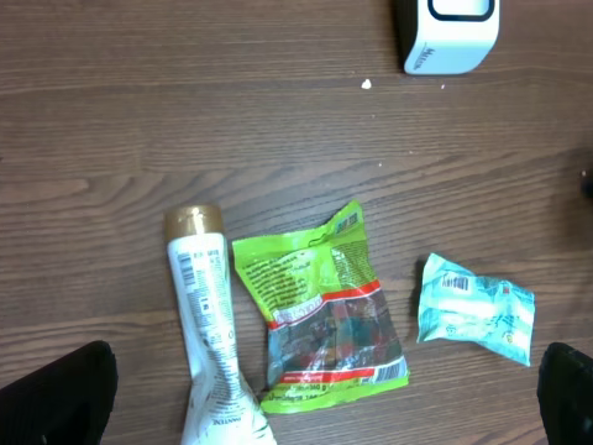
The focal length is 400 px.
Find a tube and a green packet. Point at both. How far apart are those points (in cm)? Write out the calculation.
Tube: pixel (225, 418), depth ≈ 30.0 cm
Green packet: pixel (337, 362), depth ≈ 34.4 cm
Gap across the image ≈ 9.0 cm
Depth gap = 34.4 − 30.0 = 4.4 cm
Distance = √(gap across the image² + depth gap²) = √(9.0² + 4.4²) = 10.0 cm
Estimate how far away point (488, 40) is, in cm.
39.9
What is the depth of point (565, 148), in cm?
46.5
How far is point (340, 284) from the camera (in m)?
0.34
